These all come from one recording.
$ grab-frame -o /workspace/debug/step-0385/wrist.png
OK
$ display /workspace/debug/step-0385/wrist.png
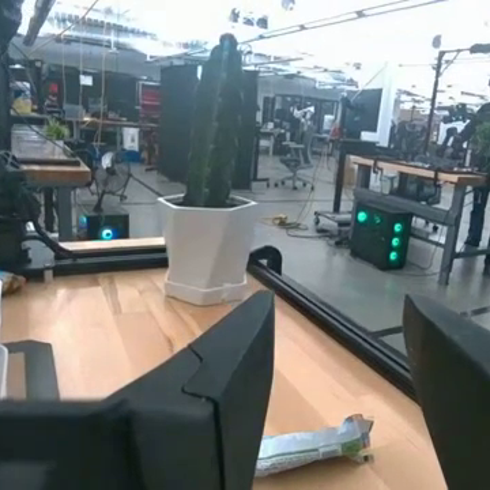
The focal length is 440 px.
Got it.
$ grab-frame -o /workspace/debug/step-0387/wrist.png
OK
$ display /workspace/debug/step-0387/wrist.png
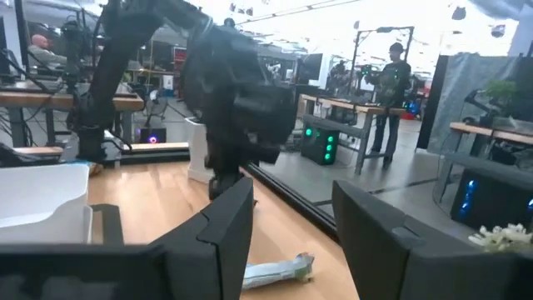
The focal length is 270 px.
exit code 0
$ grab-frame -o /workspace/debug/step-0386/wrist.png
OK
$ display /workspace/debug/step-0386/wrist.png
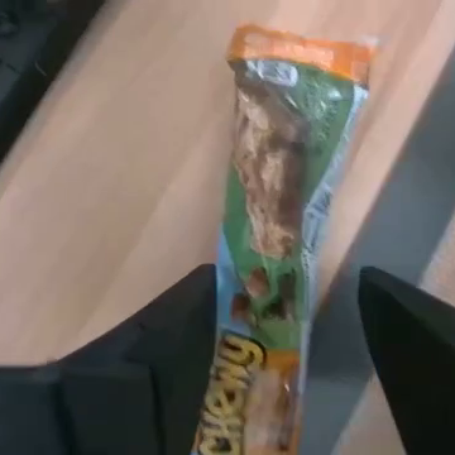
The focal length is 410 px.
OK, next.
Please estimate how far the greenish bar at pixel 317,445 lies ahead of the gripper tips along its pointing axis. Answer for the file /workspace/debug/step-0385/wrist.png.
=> 16.5 centimeters
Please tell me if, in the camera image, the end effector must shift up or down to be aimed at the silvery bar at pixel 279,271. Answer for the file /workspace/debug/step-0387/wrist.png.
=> down
